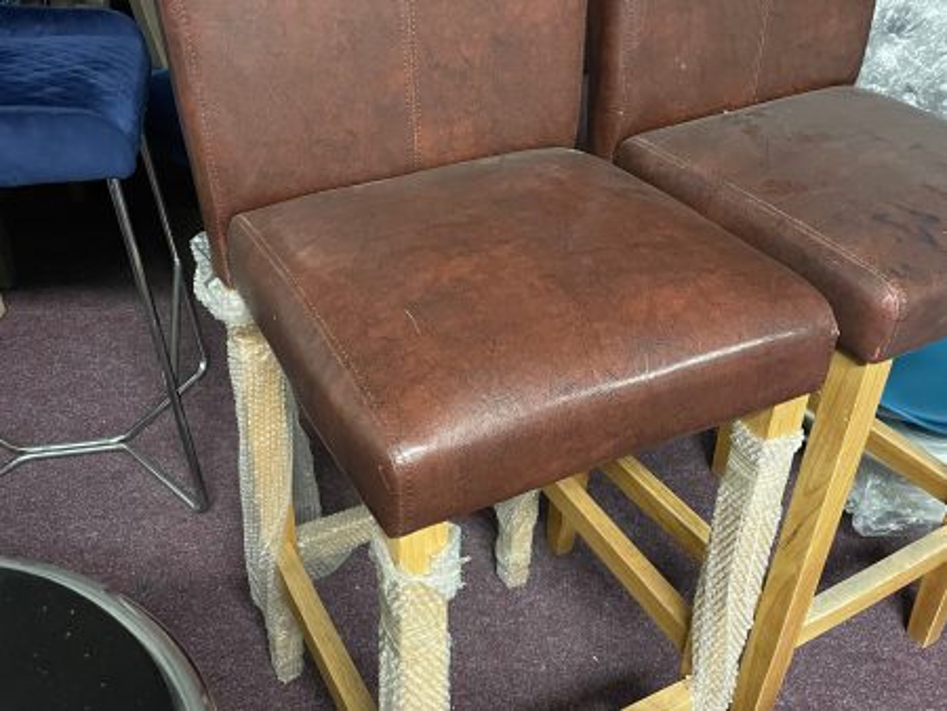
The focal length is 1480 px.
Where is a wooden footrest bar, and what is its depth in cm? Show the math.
Location: (623, 560)
Edge pixels: (556, 482), (687, 634)
Apparent size = √((687 - 556)² + (634 - 482)²) = 201 px
Actual size ≈ 19.9 cm
Depth = focal length · actual size / apparent size = 1480 · 19.9 / 201 = 146.5 cm
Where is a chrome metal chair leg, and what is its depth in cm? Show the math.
Location: (158, 348)
Edge pixels: (146, 150), (192, 508)
Apparent size = √((192 - 146)² + (508 - 150)²) = 361 px
Actual size ≈ 42.2 cm
Depth = focal length · actual size / apparent size = 1480 · 42.2 / 361 = 173.0 cm
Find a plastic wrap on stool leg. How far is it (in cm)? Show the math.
Location: (259, 459)
Edge pixels: (200, 236), (293, 678)
Apparent size = √((293 - 200)² + (678 - 236)²) = 452 px
Actual size ≈ 42.8 cm
Depth = focal length · actual size / apparent size = 1480 · 42.8 / 452 = 140.1 cm
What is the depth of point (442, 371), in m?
1.11
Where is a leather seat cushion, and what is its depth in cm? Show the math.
Location: (514, 327)
Edge pixels: (257, 322), (834, 327)
Apparent size = √((834 - 257)² + (327 - 322)²) = 577 px
Actual size ≈ 45.7 cm
Depth = focal length · actual size / apparent size = 1480 · 45.7 / 577 = 117.2 cm
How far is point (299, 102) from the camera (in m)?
1.27
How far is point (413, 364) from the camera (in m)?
1.12
